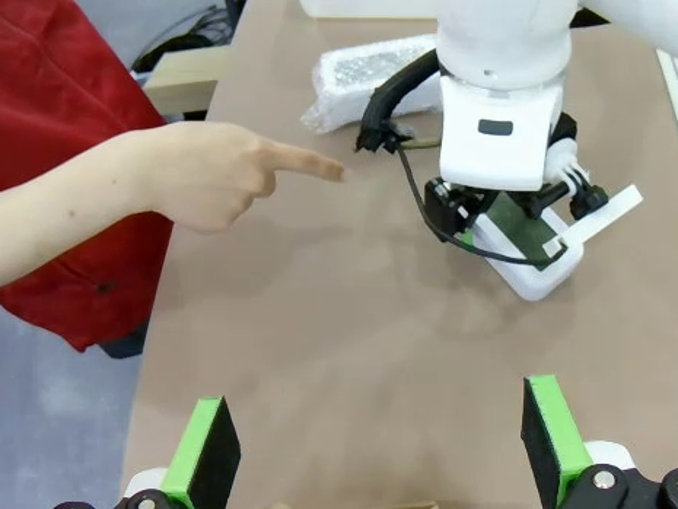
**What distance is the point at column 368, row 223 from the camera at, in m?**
About 0.559 metres

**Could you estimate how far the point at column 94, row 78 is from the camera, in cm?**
About 57.0 centimetres

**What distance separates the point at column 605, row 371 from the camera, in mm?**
About 452 millimetres

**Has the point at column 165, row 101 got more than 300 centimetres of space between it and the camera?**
No

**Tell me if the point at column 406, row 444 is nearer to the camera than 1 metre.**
Yes

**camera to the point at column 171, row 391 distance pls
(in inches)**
About 20.4 inches

